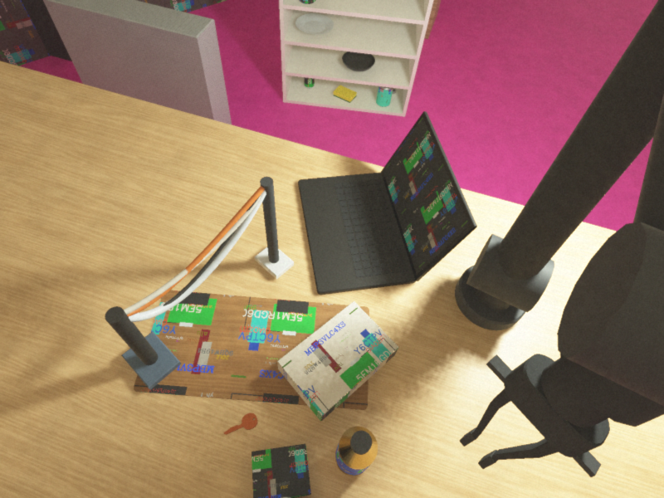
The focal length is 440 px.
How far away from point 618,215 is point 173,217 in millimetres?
1887

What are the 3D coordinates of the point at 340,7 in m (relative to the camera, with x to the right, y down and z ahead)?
(0.037, -1.019, 1.836)

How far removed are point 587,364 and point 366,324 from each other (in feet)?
1.736

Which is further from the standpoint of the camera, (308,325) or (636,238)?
(308,325)

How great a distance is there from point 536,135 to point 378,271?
5.591 feet

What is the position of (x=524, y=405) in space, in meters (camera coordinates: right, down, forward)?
(0.168, 0.137, 0.382)

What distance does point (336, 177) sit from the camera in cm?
105.8

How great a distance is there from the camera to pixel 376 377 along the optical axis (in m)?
0.802

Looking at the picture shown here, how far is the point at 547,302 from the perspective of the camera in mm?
912

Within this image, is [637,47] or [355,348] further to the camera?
[355,348]

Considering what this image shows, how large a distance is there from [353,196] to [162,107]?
0.591m

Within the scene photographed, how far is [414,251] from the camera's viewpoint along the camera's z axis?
3.020 feet

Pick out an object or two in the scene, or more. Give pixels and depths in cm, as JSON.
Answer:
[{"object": "laptop", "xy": [386, 217], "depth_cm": 99.5}, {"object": "box", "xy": [337, 359], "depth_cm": 77.0}, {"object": "key", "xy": [245, 423], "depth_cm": 74.1}]

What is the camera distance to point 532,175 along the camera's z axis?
2038 millimetres

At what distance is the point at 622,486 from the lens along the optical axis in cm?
72.4

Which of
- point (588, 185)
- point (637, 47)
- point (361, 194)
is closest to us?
point (637, 47)

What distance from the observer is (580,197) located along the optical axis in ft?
1.961

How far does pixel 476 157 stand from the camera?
208.4cm
